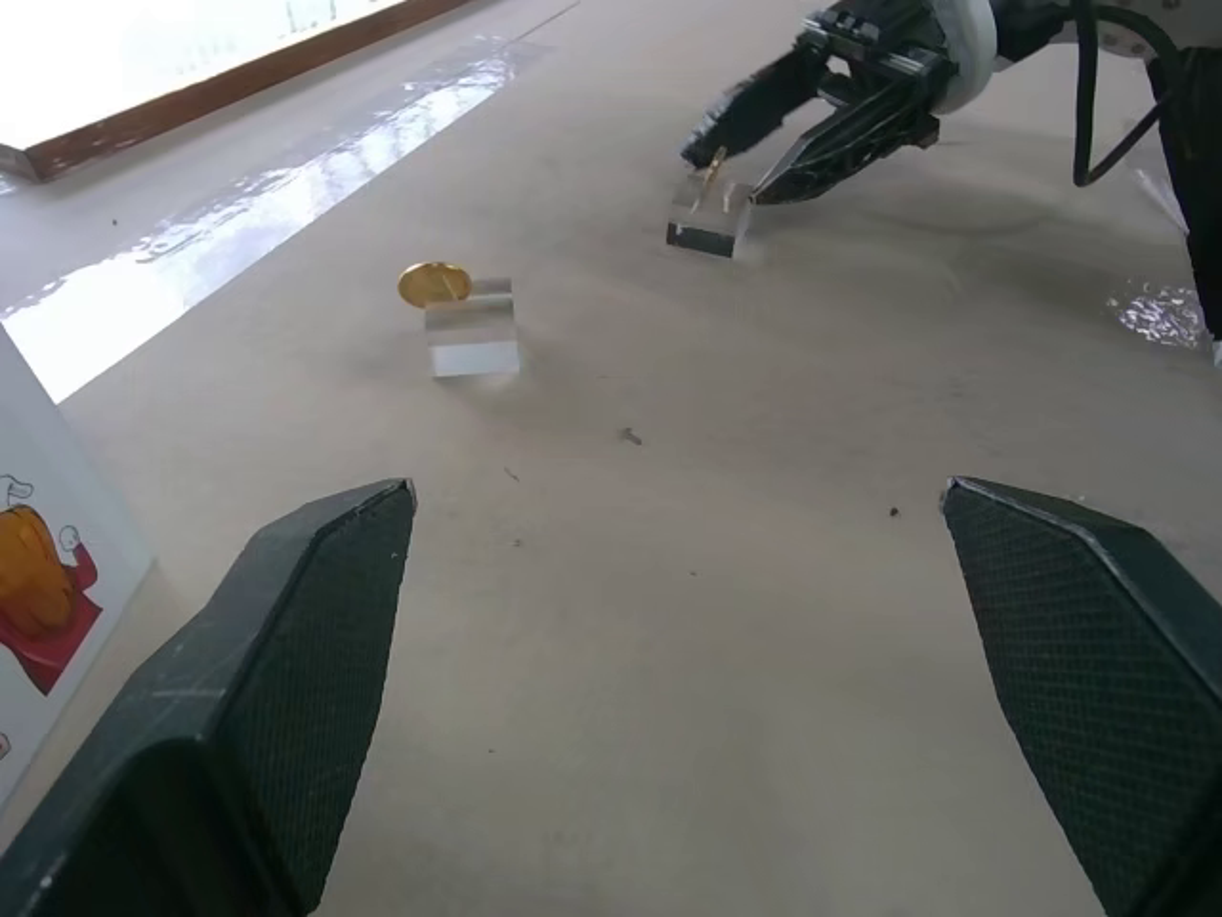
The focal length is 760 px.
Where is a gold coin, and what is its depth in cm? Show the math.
Pixel: (434, 281)
Edge pixels: (398, 290), (469, 276)
Size in the image = sqrt((469 - 398)**2 + (290 - 276)**2) = 72 px
Actual size ~ 2.4 cm
Depth = focal length * actual size / size in the image = 760 * 2.4 / 72 = 25.3 cm
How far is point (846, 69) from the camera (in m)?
0.32
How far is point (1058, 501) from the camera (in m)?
0.08
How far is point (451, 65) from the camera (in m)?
0.44
